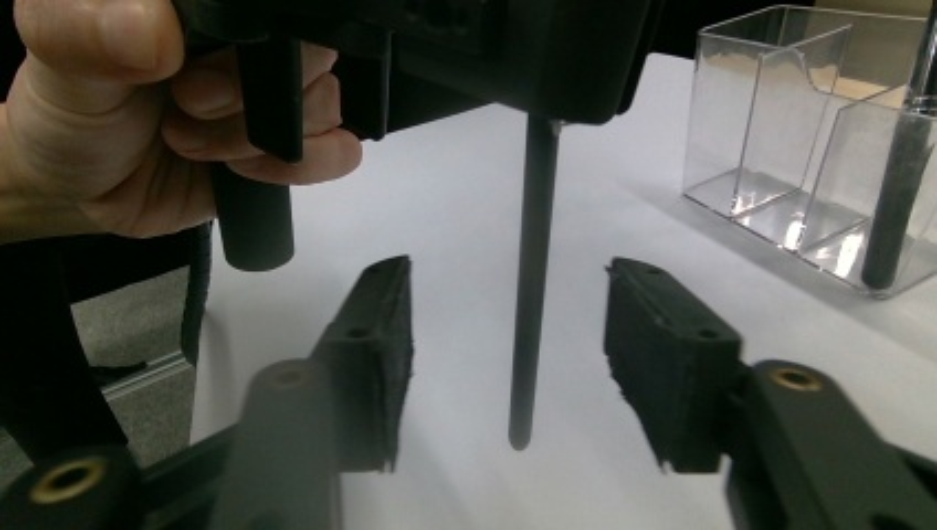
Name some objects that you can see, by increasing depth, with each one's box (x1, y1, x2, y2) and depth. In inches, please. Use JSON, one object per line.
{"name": "black pen", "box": [862, 0, 937, 289], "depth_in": 7.2}
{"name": "clear plastic organizer", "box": [683, 7, 937, 298], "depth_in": 8.6}

